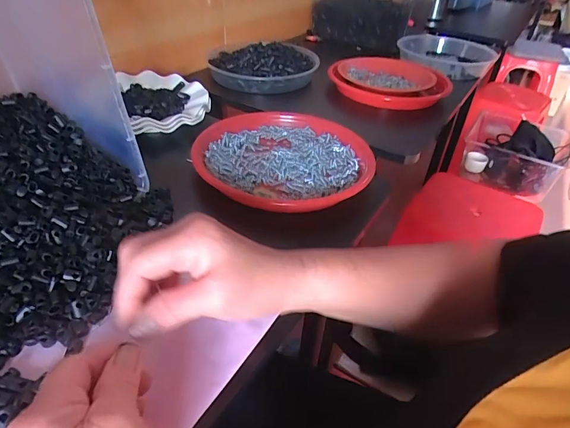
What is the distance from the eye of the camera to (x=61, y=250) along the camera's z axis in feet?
1.200

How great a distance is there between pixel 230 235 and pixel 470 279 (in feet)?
0.695

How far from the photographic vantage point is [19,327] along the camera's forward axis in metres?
0.311

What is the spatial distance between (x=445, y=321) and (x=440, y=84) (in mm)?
585

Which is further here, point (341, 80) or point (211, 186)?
point (341, 80)

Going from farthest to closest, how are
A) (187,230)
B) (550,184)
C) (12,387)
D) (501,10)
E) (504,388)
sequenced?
(501,10) → (550,184) → (12,387) → (187,230) → (504,388)

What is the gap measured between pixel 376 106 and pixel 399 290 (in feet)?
1.642

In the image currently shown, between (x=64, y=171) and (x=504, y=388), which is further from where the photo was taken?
(x=64, y=171)

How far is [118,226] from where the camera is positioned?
39.0 centimetres

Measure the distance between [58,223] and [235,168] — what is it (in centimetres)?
22.3

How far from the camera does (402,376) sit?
0.582m

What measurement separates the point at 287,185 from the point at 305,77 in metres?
0.336

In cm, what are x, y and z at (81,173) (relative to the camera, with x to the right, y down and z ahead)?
(-22.0, -4.3, 42.3)

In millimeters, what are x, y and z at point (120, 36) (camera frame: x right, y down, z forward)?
(-369, -399, 880)

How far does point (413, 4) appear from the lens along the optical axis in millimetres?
955

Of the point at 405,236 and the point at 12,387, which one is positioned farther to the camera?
the point at 405,236

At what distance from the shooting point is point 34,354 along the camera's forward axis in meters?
0.305

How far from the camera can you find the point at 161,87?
0.666 metres

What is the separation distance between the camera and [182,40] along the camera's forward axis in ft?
2.757

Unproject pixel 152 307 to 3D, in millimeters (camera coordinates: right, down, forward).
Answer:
(-89, 63, 263)

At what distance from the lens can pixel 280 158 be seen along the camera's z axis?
1.748 feet

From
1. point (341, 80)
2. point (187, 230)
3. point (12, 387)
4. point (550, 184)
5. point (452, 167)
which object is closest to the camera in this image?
point (187, 230)

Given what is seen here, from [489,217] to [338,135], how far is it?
0.593 m
